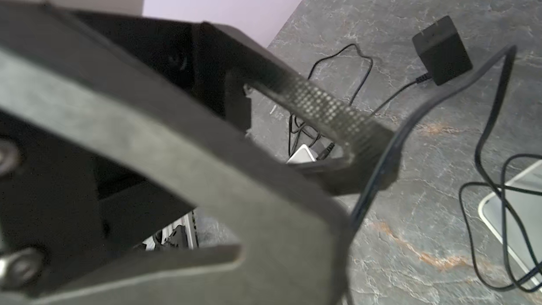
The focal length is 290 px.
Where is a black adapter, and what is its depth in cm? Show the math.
Pixel: (438, 42)
Edge pixels: (429, 26), (454, 77)
Size in pixels = √((454 − 429)² + (77 − 26)²) = 57 px
Real size ≈ 5.3 cm
Depth = focal length × real size ÷ size in pixels = 290 × 5.3 ÷ 57 = 27.0 cm
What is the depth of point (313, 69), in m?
0.46
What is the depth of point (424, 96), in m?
0.30
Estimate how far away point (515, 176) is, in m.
0.22
